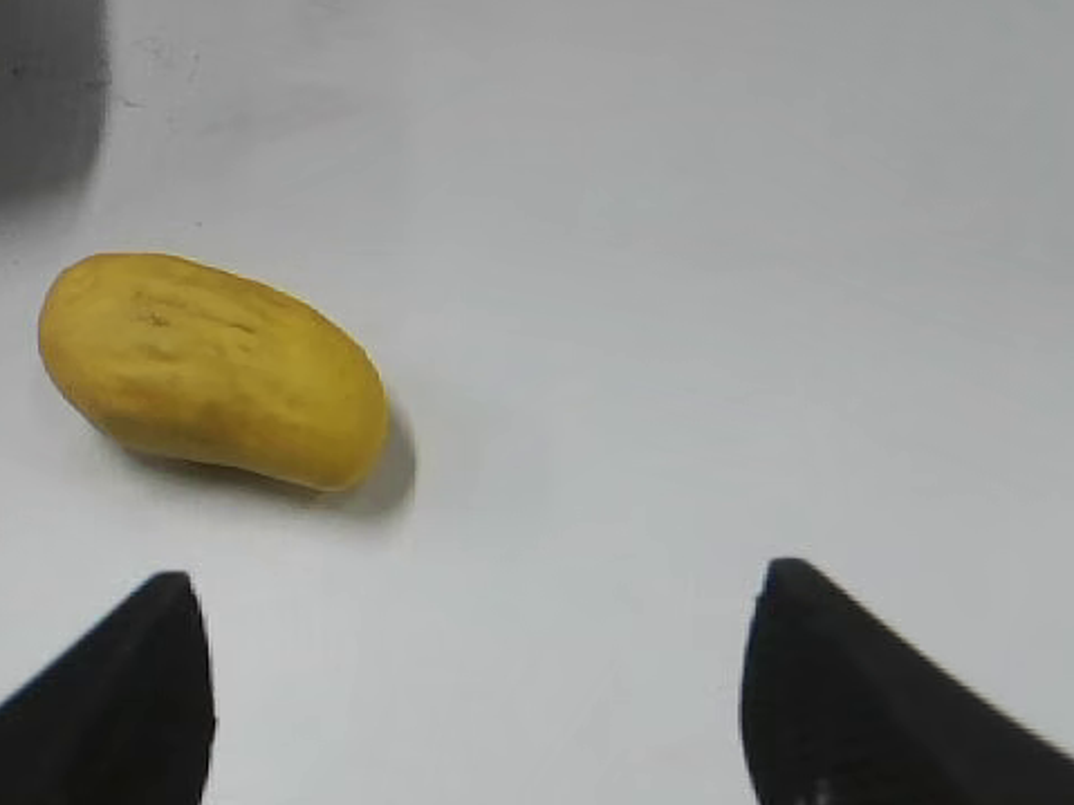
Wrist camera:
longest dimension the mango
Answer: approx. 10.5 centimeters
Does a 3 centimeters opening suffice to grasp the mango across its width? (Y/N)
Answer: N
